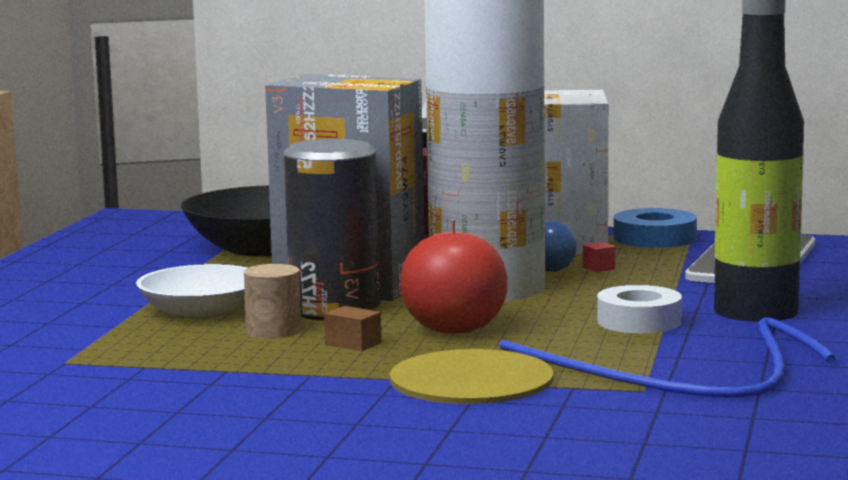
Input: Which one is more distant from the lens: the can @ (x=333, y=224) or the point at (x=651, y=414)? Return JSON.
Output: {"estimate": "can @ (x=333, y=224)"}
Input: Which one is more distant from the lens: the point at (x=49, y=158) or the coaster @ (x=471, y=376)? Return JSON.
Output: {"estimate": "point at (x=49, y=158)"}
Input: Which one is more distant from the lens: the point at (x=399, y=207) or the point at (x=745, y=451)? Return JSON.
Output: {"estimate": "point at (x=399, y=207)"}
Input: Which one is more distant from the lens: the point at (x=159, y=279) or the point at (x=67, y=425)? Return JSON.
Output: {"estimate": "point at (x=159, y=279)"}
Input: How far away does the block @ (x=352, y=328) sit from the point where this was shot? Give it in cm. Return JSON.
Output: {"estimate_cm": 118.0}
Input: How far is the point at (x=439, y=379) from me, looking through this camera? Give it in cm. Return JSON.
Output: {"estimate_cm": 110.2}
